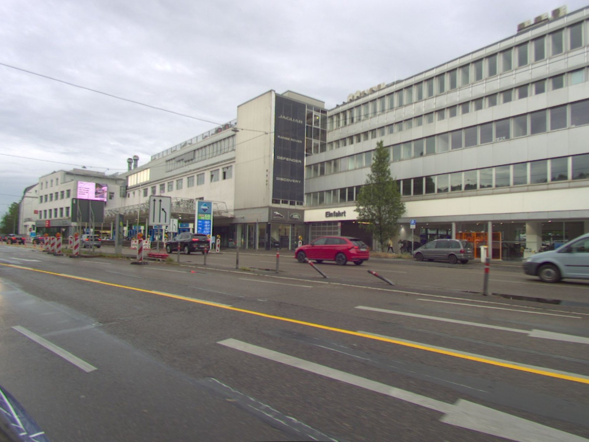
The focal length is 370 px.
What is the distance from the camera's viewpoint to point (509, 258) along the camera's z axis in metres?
31.9

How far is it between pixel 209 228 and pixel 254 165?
32.0 feet

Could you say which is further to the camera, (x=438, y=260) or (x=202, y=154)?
(x=202, y=154)

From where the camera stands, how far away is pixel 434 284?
11165mm

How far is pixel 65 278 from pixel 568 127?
3342 centimetres

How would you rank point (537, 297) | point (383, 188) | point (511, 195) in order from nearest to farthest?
point (537, 297) < point (511, 195) < point (383, 188)

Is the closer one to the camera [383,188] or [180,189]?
[383,188]

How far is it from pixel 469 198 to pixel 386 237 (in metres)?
7.48

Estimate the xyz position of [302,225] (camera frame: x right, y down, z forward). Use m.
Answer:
(0.95, 0.60, 46.85)

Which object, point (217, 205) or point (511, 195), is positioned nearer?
point (511, 195)

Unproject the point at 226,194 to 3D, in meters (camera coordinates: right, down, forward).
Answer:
(-9.68, -3.71, 52.43)

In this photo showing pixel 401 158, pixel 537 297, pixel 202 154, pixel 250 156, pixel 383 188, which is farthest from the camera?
pixel 202 154

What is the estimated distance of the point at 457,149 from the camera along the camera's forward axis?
1357 inches

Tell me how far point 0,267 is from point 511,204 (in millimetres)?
30935

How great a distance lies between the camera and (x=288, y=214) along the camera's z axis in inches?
1792

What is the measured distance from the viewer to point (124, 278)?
12.4m

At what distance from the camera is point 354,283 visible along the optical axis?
37.1 ft

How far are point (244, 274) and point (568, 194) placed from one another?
22.9 meters

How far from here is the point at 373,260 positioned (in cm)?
1740

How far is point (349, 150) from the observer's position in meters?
41.0

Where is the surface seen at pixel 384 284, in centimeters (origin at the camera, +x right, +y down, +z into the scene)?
(276, 188, 1118)

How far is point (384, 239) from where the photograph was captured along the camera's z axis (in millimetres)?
32791

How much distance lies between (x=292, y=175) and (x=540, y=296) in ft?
126
